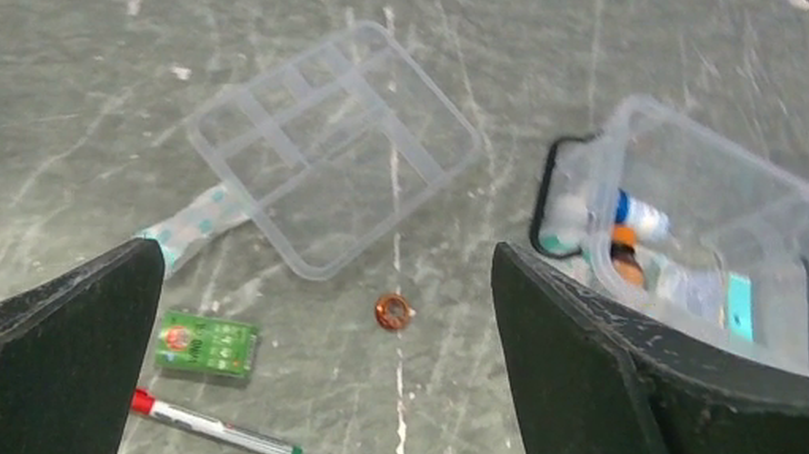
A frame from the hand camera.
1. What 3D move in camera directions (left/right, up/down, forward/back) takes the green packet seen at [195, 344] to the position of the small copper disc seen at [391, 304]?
right by 0.129 m, then up by 0.012 m, then forward by 0.068 m
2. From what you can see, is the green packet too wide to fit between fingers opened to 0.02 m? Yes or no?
yes
